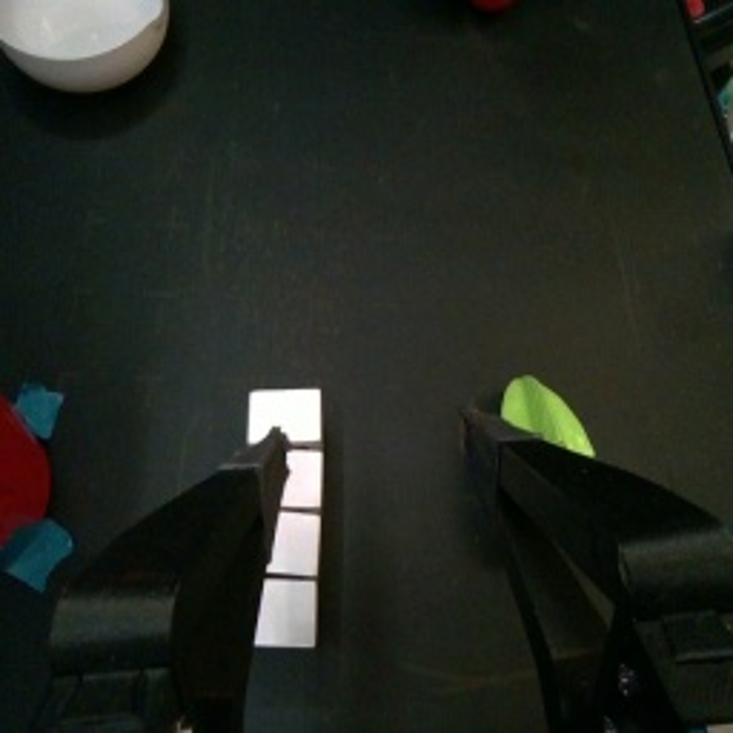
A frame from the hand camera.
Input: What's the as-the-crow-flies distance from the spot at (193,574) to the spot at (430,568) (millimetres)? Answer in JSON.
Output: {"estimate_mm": 196}
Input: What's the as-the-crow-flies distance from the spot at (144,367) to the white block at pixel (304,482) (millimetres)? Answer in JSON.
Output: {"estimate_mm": 119}
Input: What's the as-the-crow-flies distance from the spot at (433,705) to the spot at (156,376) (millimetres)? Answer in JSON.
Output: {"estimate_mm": 207}
